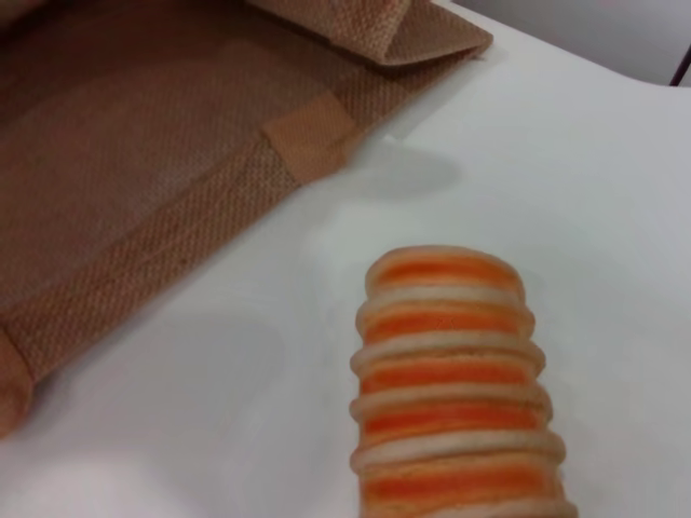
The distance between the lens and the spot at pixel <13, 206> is 254 millimetres.
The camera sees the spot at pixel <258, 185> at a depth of 261 millimetres.
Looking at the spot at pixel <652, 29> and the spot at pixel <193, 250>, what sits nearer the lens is the spot at pixel <193, 250>.
